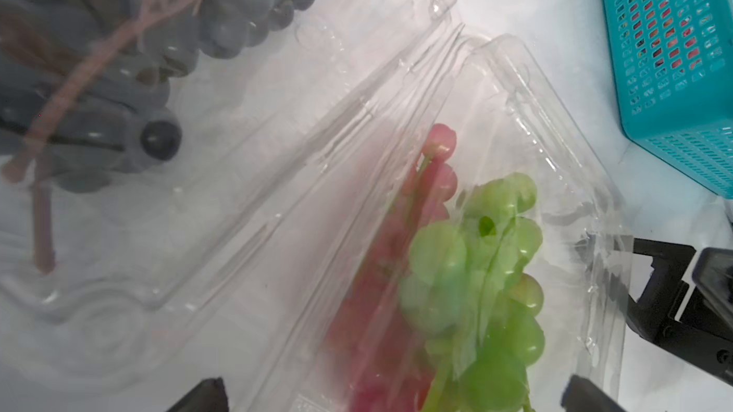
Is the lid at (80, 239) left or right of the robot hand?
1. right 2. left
2.
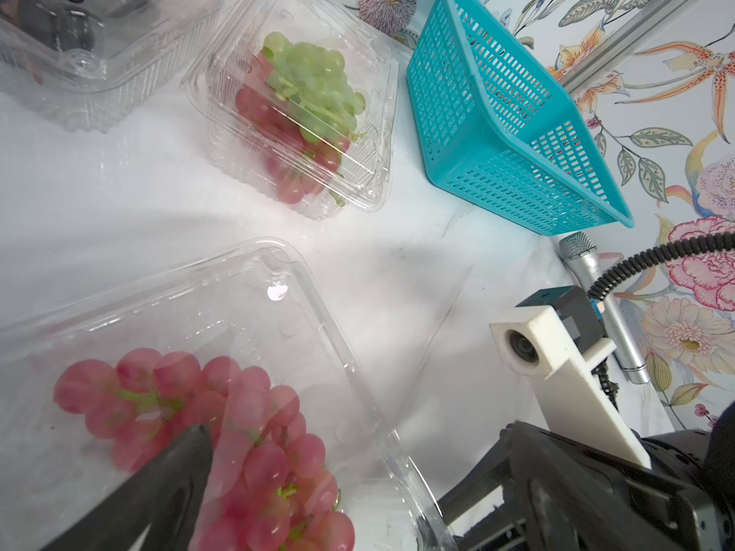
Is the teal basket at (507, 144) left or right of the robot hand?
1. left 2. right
2.
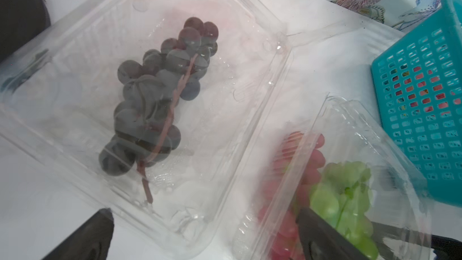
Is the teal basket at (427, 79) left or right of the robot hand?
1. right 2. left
1.
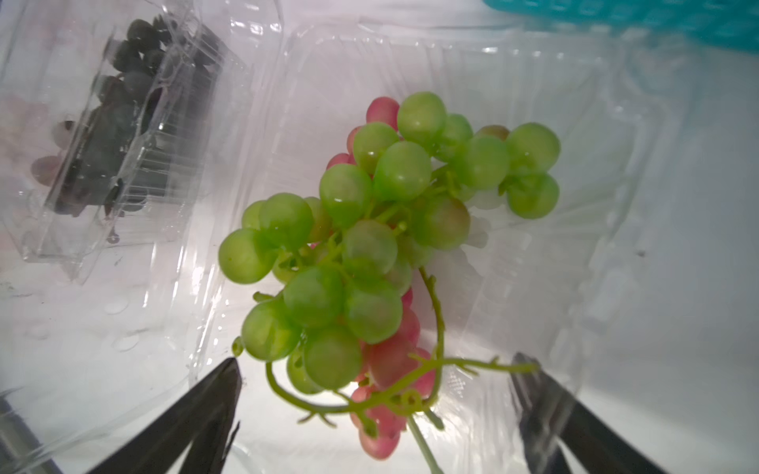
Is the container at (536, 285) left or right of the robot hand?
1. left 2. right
2.
